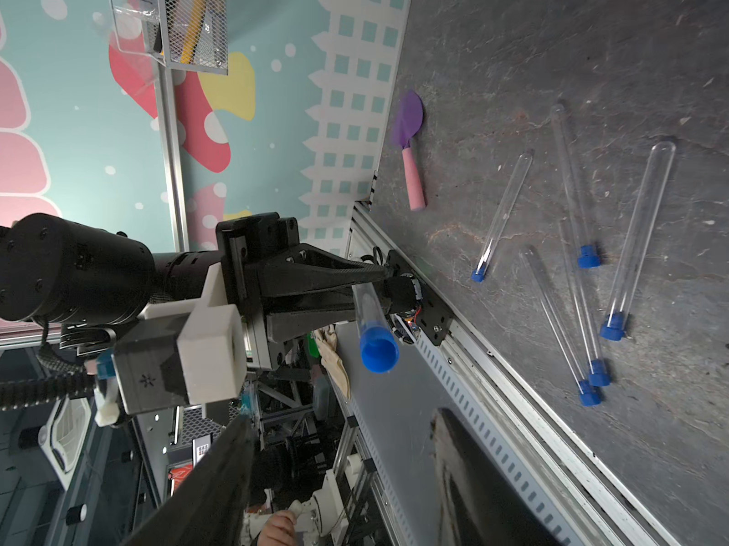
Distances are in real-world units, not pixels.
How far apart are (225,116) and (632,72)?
1.969 ft

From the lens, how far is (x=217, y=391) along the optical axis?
123 millimetres

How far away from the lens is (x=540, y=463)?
0.385m

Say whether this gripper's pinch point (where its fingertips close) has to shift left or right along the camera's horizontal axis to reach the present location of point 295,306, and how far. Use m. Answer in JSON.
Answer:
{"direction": "left", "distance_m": 0.039}

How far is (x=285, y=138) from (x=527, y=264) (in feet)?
1.710

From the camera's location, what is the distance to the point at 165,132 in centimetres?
52.4

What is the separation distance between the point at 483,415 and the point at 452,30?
1.737 ft

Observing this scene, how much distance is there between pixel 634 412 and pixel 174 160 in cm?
73.6

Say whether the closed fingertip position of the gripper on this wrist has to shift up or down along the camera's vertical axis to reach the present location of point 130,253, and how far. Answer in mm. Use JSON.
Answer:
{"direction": "up", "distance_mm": 60}

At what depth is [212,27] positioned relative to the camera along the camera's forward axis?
39.8 centimetres

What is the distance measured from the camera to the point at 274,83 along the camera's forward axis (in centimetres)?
58.4

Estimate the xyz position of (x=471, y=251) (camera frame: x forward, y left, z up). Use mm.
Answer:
(459, -153, 29)

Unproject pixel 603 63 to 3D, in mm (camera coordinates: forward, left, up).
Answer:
(300, -222, 182)

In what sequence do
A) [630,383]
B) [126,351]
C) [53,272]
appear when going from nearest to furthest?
1. [126,351]
2. [53,272]
3. [630,383]

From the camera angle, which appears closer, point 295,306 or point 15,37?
point 295,306

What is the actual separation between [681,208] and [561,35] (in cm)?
20.0

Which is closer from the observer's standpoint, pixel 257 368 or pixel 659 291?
pixel 257 368

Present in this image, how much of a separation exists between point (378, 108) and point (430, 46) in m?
0.208

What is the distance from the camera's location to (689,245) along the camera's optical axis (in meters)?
0.261

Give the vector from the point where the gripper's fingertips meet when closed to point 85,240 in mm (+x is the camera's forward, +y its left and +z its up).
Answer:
(64, 151, 65)

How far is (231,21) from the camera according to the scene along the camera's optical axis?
508 millimetres

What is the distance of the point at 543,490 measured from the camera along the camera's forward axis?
15.20 inches

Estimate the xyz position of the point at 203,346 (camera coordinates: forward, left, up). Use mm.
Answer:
(118, 65, -27)

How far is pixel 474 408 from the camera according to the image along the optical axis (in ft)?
1.555

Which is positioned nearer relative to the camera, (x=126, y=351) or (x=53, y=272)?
(x=126, y=351)

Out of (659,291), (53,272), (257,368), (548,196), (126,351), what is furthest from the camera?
(548,196)

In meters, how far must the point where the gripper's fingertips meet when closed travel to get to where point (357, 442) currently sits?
0.886
